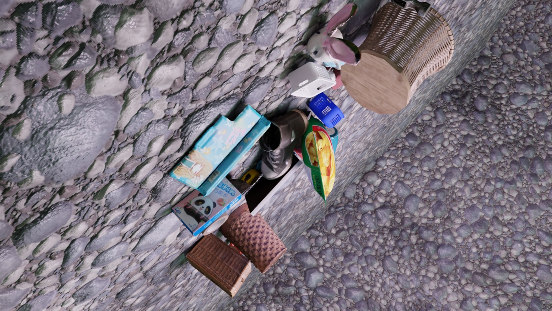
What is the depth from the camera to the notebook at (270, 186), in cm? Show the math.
Opposite edges: (296, 157), (248, 208)
Physical span across the view ~ 21.3 cm
Span in pixels = sqrt((296 - 248)**2 + (208 - 157)**2) = 70 px
Focal length ~ 400 px
Depth = focal length * physical span / span in pixels = 400 * 21.3 / 70 = 121.7 cm
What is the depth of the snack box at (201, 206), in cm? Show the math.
Opposite edges: (182, 223), (230, 182)
Physical span across the view ~ 15.6 cm
Span in pixels = sqrt((230 - 182)**2 + (223 - 182)**2) = 63 px
Depth = focal length * physical span / span in pixels = 400 * 15.6 / 63 = 99.0 cm
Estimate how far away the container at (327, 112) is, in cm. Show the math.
Opposite edges: (313, 97), (337, 123)
Physical span across the view ~ 10.3 cm
Span in pixels = sqrt((337 - 313)**2 + (123 - 97)**2) = 35 px
Depth = focal length * physical span / span in pixels = 400 * 10.3 / 35 = 117.7 cm
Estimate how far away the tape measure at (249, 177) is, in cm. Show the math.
Opposite edges: (256, 169), (245, 182)
Physical span across the view ~ 5.1 cm
Span in pixels = sqrt((256 - 245)**2 + (182 - 169)**2) = 17 px
Depth = focal length * physical span / span in pixels = 400 * 5.1 / 17 = 120.0 cm
